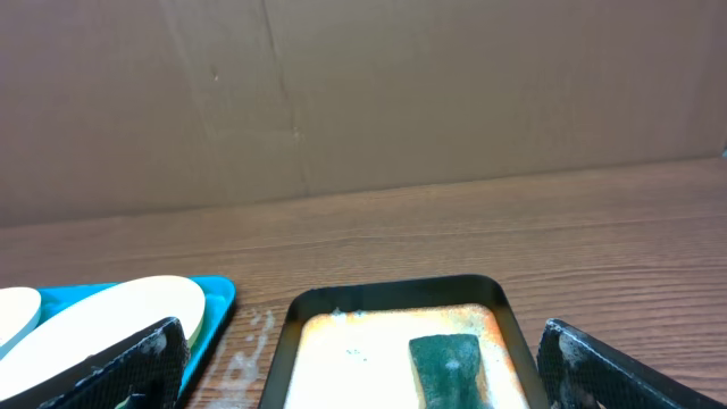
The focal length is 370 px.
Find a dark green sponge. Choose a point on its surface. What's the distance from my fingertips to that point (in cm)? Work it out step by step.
Where the fingertips would meet: at (359, 338), depth ≈ 9.5 cm
Dark green sponge: at (445, 353), depth ≈ 26.9 cm
Ahead = object depth - fingertip depth = 26.9 - 9.5 = 17.4 cm
Right of the fingertips ≈ 6.3 cm
Down from the fingertips ≈ 7.6 cm
Total distance = √(ahead² + right² + down²) = √(17.4² + 6.3² + 7.6²) = 20.0 cm
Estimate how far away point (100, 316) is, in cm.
41.0
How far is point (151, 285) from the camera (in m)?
0.427
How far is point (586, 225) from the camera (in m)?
0.453
